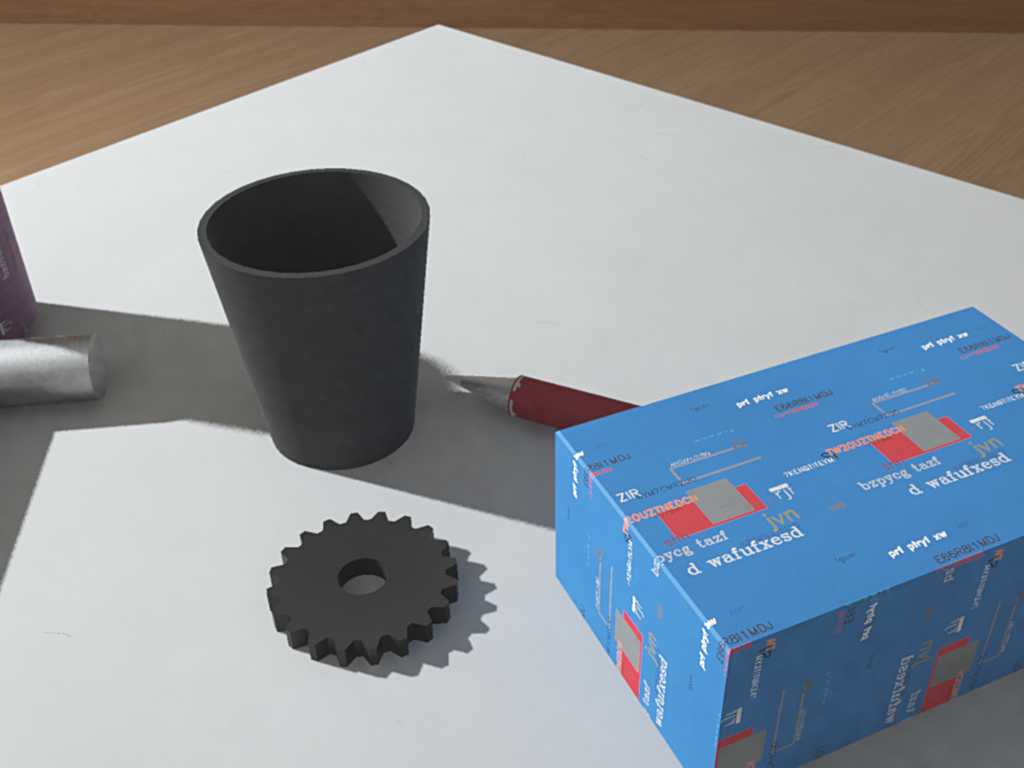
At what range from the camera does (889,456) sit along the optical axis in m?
0.325

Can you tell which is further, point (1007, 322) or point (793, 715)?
point (1007, 322)

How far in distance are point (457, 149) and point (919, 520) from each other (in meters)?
0.407

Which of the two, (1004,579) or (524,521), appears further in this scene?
(524,521)

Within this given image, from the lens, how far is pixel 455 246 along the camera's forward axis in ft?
1.822

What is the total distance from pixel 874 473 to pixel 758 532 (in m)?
0.043

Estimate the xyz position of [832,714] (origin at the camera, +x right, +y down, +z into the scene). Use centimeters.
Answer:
(8.6, 8.9, 30.6)

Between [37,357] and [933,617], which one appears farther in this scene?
[37,357]

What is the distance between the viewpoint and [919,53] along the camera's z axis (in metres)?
2.956

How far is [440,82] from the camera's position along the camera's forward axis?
28.66 inches

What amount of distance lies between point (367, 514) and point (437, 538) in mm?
28

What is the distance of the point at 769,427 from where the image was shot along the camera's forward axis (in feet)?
1.105

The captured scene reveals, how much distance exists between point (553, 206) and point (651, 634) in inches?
12.59

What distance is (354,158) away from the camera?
2.096 feet

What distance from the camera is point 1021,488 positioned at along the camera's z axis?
0.313 metres

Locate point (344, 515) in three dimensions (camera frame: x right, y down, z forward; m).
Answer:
(-0.059, 0.046, 0.401)

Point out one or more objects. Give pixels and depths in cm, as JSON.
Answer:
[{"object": "gear", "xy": [371, 616], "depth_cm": 35.2}]

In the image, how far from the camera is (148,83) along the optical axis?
290.6 cm
